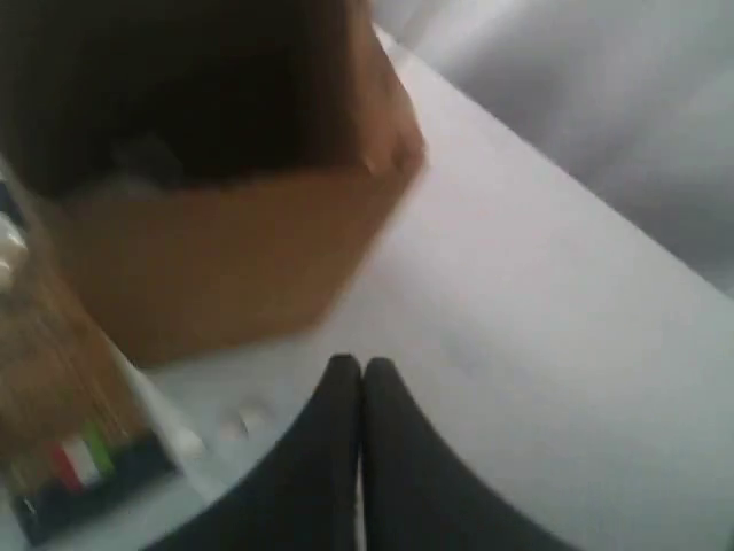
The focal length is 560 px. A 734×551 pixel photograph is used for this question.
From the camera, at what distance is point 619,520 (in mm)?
483

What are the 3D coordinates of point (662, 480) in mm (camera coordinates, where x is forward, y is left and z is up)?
(509, -264, -206)

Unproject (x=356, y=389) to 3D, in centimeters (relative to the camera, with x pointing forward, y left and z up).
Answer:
(9.8, 0.2, -2.4)

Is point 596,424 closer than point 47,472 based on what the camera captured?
No

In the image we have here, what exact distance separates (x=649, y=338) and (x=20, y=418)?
1.814 feet

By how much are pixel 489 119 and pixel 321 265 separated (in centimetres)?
39.0

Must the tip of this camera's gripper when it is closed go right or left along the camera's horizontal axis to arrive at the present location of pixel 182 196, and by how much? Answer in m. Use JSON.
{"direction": "left", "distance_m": 0.074}

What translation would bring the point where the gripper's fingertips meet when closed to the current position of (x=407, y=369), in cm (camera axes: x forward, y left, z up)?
(37.3, -3.7, -7.2)

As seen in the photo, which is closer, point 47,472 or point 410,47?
point 47,472

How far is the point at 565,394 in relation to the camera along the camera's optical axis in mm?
522

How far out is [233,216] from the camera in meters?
0.258

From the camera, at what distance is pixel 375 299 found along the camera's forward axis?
1.689ft

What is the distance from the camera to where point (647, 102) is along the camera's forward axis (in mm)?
627

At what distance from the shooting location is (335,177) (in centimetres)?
25.6

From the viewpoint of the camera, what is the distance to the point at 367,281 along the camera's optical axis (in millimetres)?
521

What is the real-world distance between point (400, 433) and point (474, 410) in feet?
1.412

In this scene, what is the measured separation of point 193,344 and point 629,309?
431 mm

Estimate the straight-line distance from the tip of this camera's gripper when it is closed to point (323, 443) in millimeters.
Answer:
40

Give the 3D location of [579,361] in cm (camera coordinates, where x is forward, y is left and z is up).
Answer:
(54.1, -20.3, -10.6)

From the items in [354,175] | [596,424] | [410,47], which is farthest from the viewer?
[410,47]

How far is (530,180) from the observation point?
0.629m

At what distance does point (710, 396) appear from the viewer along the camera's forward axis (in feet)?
1.846

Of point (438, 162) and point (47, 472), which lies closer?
point (47, 472)

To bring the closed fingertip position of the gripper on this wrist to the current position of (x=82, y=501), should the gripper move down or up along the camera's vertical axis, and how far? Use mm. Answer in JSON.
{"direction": "down", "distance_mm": 133}

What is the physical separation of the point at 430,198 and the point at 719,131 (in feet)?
1.023

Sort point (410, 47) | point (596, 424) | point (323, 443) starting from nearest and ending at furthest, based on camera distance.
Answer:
point (323, 443) → point (596, 424) → point (410, 47)

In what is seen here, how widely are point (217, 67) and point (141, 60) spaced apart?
0.179ft
